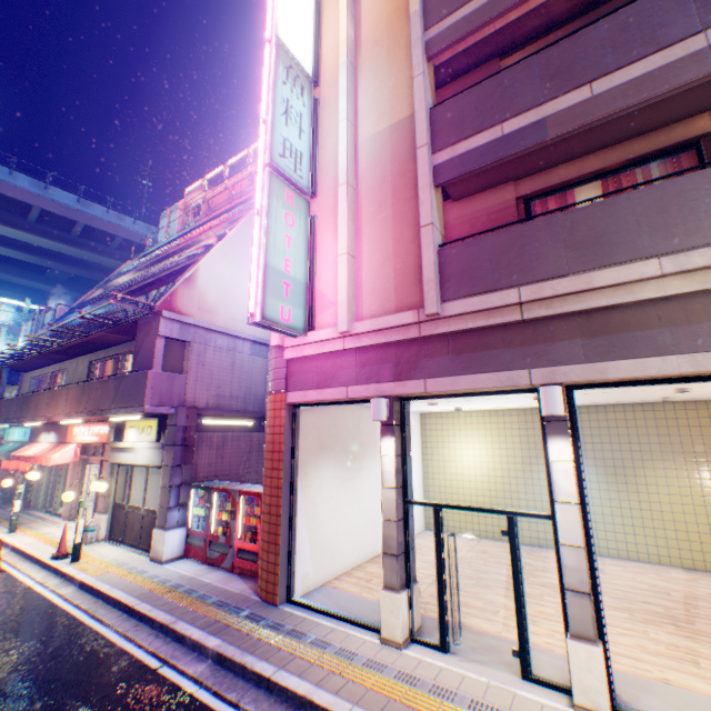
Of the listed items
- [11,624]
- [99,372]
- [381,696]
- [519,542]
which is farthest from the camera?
[99,372]

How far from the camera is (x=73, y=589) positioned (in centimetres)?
880

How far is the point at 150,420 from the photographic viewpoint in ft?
38.5

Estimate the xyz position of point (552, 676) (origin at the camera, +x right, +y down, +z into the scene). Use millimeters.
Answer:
(2921, 4747, 5266)

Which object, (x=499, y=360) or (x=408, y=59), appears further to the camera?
(x=408, y=59)

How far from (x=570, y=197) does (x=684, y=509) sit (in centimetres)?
908

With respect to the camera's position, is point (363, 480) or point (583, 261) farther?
point (363, 480)

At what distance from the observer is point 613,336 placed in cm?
507

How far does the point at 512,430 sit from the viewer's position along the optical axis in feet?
40.7

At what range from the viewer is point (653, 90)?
203 inches

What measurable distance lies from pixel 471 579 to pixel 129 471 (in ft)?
39.8

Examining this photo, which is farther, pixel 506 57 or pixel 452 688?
pixel 506 57

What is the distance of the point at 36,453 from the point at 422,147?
1953cm

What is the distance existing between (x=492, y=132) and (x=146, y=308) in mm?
11215

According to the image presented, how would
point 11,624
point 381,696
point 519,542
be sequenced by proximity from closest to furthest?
point 381,696
point 11,624
point 519,542

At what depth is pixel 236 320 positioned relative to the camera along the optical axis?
1330 cm

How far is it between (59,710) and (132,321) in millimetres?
9966

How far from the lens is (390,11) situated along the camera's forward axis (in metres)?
8.76

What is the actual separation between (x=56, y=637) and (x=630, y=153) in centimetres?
1388

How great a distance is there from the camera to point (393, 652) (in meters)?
5.84

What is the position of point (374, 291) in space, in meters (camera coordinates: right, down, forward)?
(0.41, -1.35, 7.51)

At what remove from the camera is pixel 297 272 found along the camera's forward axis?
7.91 meters

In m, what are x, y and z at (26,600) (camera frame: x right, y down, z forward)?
(-7.65, 5.69, 8.26)
